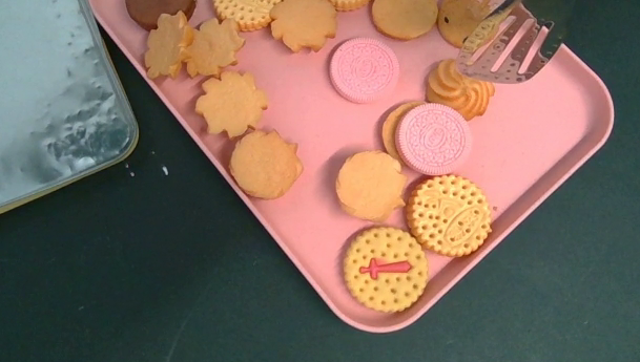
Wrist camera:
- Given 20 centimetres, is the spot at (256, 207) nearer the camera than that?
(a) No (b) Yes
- (a)
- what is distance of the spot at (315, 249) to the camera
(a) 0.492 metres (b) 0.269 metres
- (b)
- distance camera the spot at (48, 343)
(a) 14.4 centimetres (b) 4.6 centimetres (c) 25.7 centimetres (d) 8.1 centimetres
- (c)
